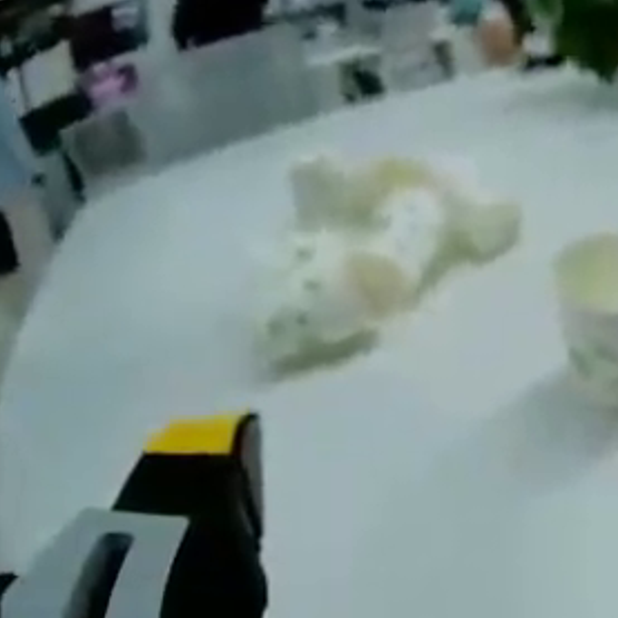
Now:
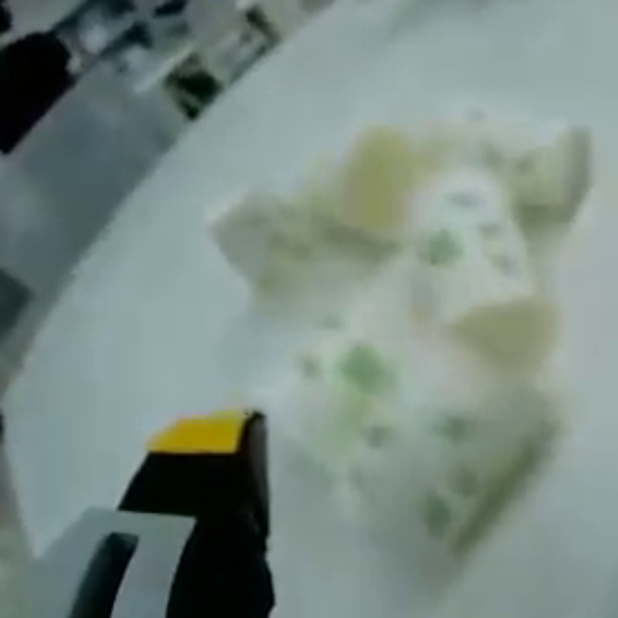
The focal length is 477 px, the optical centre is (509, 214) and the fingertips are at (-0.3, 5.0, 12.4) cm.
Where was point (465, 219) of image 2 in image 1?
[404, 216]
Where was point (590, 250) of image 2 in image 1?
[480, 287]
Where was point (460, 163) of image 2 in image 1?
[426, 187]
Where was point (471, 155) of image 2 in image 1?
[439, 187]
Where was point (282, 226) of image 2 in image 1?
[330, 186]
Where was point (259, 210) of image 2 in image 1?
[320, 168]
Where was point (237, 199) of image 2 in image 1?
[315, 157]
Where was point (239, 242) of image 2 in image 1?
[302, 182]
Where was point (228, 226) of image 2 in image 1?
[301, 170]
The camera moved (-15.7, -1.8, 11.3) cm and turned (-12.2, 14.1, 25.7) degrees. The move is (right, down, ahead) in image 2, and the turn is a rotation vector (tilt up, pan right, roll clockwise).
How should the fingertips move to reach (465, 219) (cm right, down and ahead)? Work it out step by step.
In image 1: (404, 216)
Lens distortion: small
With the camera's turn undone = (404, 216) rotated by (12.2, -14.1, -25.7) degrees = (262, 190)
Disparity in x = 262 − 465 = -203 px
Pixels from centre = 262 − 509 = -247 px
Depth = (focal length × move right − pixels from centre × move ahead) ÷ disparity = (477 × (-15.7) − (-247) × 11.3) ÷ (-203) = (-7488.9 − (-2791.1)) ÷ (-203) = -4697.8 ÷ (-203) = 23.1 cm
Right of the camera = (x − centre x) × depth ÷ focal length = (465 − 509) × 23.1 ÷ 477 = -2.1 cm
Down from the camera = (y − centre y) × depth ÷ focal length = (219 − 214) × 23.1 ÷ 477 = 0.2 cm
From the fingertips = (right, down, depth) − fingertips = (-2.1, 0.2, 23.1) − (-0.3, 5.0, 12.4) = (-1.8, -4.8, 10.7) cm
Between the fingers? no
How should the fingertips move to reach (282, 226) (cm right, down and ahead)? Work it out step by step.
In image 1: (330, 186)
Lens distortion: significant, but it mostly cancels in the depth
With the camera's turn undone = (330, 186) rotated by (12.2, -14.1, -25.7) degrees = (160, 197)
Disparity in x = 160 − 282 = -122 px
Pixels from centre = 160 − 509 = -349 px
Depth = (focal length × move right − pixels from centre × move ahead) ÷ disparity = (477 × (-15.7) − (-349) × 11.3) ÷ (-122) = (-7488.9 − (-3943.7)) ÷ (-122) = -3545.2 ÷ (-122) = 29.1 cm
Right of the camera ≈ -15.1 cm
Down from the camera ≈ 0.8 cm
From the fingertips = (right, down, depth) − fingertips = (-15.1, 0.8, 29.1) − (-0.3, 5.0, 12.4) = (-14.8, -4.2, 16.7) cm
Between the fingers? no
